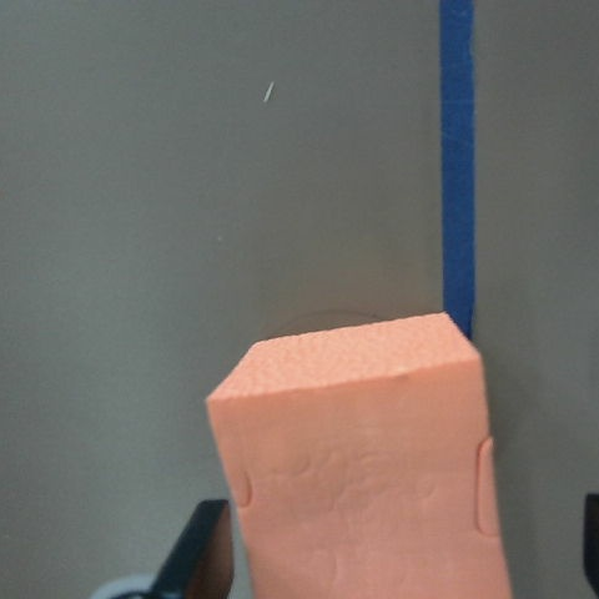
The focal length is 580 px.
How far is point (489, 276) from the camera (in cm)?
17.9
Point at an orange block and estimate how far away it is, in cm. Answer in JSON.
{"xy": [351, 431], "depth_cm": 12.3}
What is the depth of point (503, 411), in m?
0.185
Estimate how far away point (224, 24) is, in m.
0.168
